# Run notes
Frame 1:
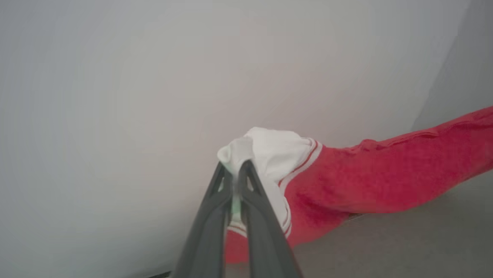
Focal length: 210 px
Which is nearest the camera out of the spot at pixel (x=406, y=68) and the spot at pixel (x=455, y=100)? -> spot at pixel (x=406, y=68)
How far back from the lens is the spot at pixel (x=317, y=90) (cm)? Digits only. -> 32.5
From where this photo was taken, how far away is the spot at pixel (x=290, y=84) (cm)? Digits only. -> 31.7
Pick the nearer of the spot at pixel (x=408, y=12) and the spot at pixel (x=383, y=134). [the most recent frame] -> spot at pixel (x=408, y=12)
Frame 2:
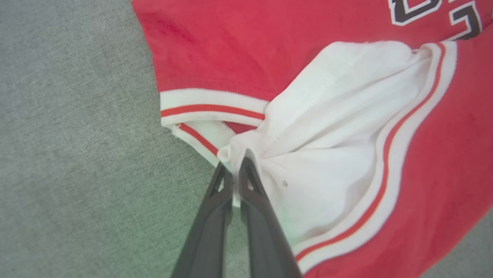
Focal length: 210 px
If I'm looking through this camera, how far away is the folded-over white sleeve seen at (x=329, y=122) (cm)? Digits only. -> 12.1
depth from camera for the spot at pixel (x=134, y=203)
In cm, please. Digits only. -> 13.1
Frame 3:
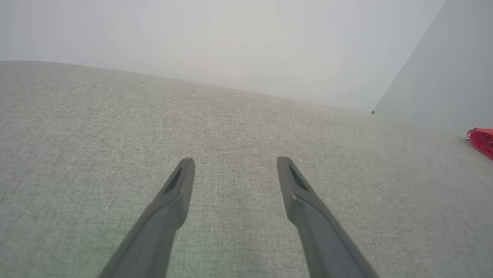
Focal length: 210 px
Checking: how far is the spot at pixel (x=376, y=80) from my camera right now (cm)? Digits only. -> 59.2
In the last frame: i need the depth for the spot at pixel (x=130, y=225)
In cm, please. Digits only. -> 12.5
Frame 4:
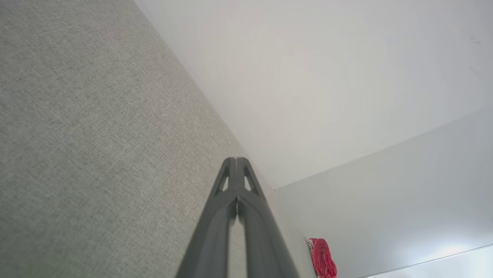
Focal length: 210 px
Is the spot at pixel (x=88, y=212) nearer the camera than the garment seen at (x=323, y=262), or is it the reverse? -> spot at pixel (x=88, y=212)
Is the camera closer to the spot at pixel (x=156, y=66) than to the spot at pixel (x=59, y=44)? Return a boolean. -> False
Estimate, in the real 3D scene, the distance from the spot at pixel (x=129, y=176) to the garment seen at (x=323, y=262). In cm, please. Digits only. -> 55.2
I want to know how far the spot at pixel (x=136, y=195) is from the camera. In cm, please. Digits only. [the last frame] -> 18.3
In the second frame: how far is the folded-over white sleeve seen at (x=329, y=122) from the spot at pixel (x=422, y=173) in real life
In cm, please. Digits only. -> 7.0
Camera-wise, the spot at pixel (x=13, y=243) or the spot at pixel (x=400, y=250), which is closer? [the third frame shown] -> spot at pixel (x=13, y=243)
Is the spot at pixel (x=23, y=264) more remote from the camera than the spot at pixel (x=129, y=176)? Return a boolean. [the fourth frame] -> False
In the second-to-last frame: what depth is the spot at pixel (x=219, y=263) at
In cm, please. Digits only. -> 12.2
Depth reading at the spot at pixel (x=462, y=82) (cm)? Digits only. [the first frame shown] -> 37.8
